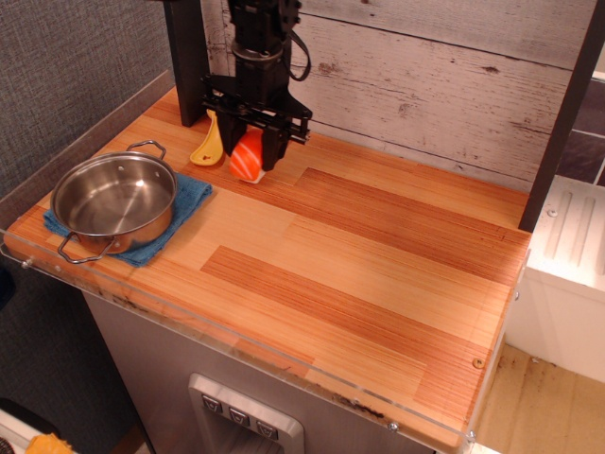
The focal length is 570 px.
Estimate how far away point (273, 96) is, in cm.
47.8
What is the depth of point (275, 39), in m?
0.438
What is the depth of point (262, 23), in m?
0.418
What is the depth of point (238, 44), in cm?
43.8
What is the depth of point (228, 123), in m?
0.494
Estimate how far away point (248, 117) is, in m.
0.492
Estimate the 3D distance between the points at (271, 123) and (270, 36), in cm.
7.6
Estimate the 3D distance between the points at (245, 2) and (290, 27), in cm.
4.0
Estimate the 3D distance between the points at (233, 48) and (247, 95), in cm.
4.1
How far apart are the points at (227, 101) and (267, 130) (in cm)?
4.5
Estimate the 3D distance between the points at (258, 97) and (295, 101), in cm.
3.2
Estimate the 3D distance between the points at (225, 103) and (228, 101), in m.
0.003
